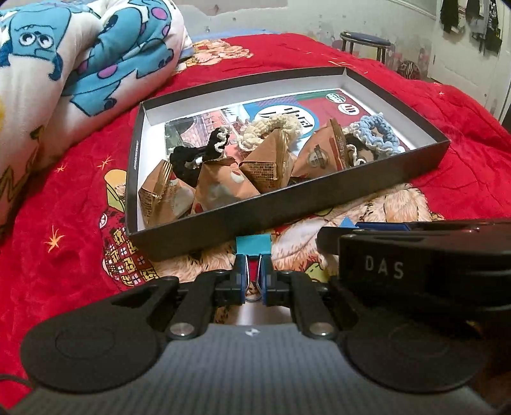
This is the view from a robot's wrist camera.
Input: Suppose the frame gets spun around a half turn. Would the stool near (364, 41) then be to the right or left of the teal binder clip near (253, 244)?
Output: Left.
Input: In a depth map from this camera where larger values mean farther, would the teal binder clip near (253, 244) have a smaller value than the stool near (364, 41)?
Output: Yes.
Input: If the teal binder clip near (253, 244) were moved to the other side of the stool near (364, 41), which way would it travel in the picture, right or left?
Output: Right.
